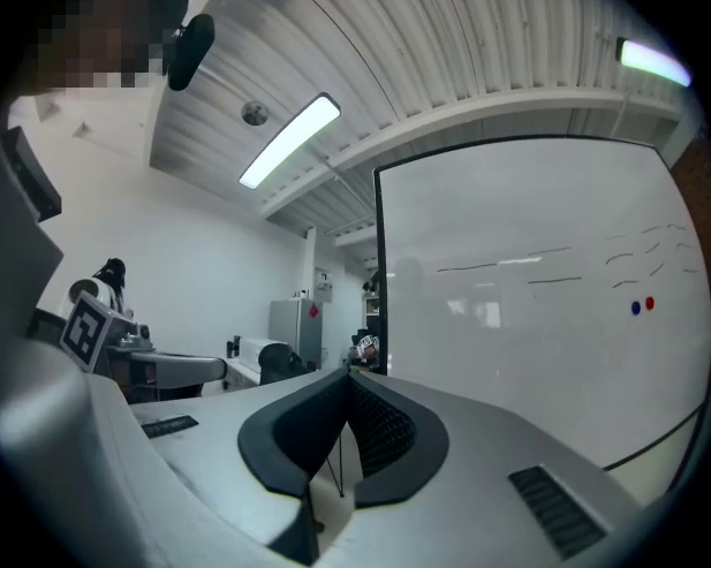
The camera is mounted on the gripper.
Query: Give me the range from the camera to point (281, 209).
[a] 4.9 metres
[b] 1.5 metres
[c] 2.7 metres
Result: c
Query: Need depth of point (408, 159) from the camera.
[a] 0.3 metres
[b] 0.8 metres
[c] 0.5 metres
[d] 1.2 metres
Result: c
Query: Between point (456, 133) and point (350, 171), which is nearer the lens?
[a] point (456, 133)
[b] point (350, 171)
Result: a
